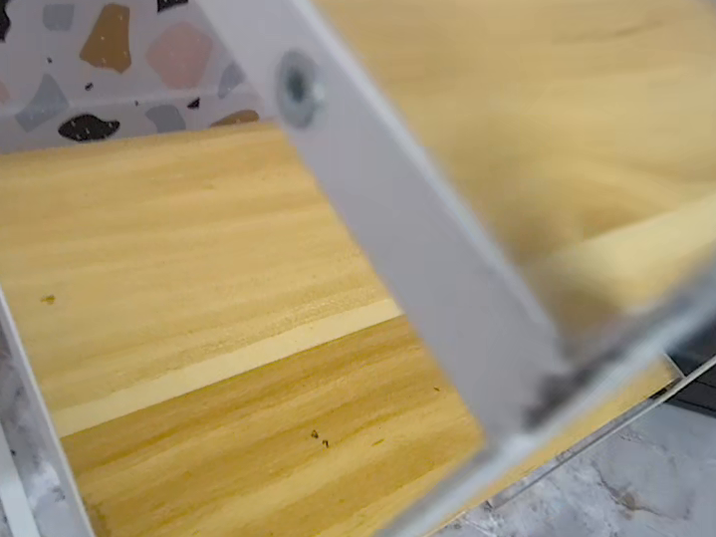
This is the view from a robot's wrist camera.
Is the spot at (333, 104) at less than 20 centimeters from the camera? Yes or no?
yes
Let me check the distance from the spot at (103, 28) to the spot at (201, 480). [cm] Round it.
35 centimeters
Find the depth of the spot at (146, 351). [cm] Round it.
23 centimeters
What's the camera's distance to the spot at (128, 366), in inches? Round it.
9 inches
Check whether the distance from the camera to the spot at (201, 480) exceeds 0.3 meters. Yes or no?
no
